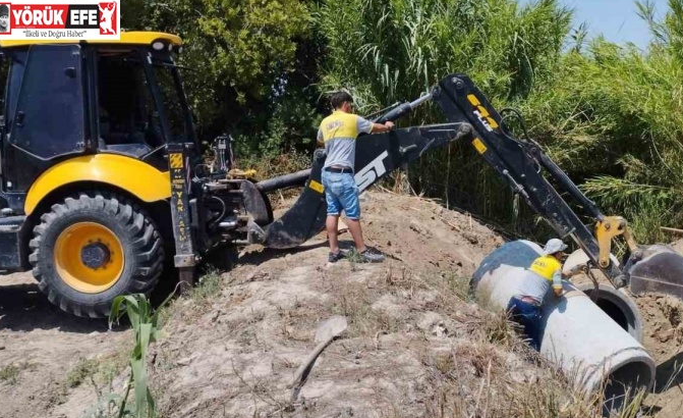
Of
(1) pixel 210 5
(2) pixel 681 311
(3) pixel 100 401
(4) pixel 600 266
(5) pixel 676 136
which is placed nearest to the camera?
(3) pixel 100 401

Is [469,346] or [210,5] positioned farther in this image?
[210,5]

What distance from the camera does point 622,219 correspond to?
708 centimetres

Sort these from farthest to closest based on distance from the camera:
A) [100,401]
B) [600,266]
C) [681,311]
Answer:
[681,311], [600,266], [100,401]

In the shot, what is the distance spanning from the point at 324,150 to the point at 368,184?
1.72 feet

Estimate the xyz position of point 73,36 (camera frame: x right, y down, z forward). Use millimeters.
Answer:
(-2401, -1548, 7430)

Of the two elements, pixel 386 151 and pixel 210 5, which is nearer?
pixel 386 151

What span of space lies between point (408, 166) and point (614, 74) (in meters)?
2.97

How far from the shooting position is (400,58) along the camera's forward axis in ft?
37.4

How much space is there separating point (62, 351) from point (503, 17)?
731 centimetres

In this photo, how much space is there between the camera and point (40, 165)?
296 inches

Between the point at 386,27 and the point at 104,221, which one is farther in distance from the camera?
the point at 386,27

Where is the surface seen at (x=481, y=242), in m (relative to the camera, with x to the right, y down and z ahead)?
(1.77, 0.42, 10.46)

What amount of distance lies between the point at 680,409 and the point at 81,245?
5.28 m

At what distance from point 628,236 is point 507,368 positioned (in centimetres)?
212

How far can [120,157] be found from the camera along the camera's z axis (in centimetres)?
742

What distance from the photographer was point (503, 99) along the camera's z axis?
11142mm

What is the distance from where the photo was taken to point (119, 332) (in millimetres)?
7553

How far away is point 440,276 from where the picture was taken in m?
7.84

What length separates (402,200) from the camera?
10814 mm

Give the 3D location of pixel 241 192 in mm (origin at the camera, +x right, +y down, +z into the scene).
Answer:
(-973, -164, 8084)

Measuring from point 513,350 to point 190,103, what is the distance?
311 inches

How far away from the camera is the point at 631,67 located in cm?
1088
